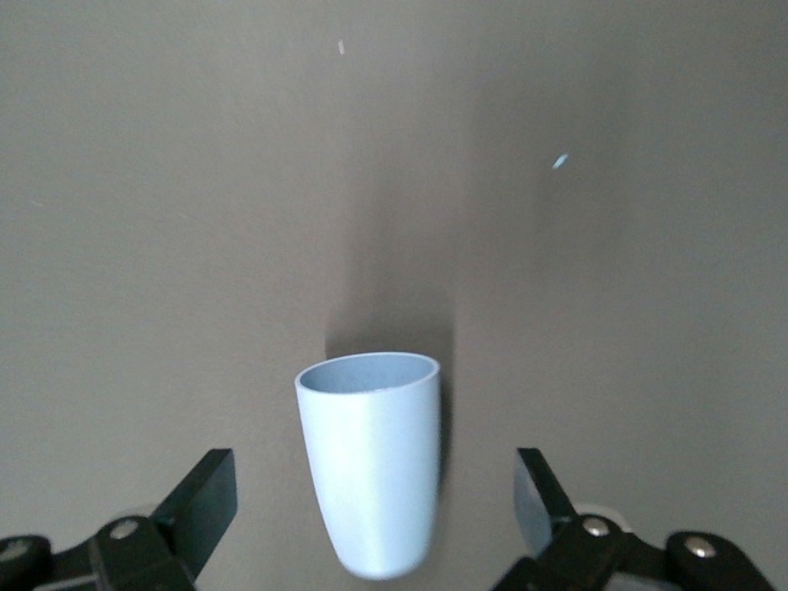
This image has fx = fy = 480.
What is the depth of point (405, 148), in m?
0.298
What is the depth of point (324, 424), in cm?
23.7
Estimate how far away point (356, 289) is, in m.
0.297
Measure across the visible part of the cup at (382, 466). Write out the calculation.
Actual span ~ 7.2 cm
Endpoints: (309, 466), (438, 466)
Apparent span = 438 - 309 = 129 px
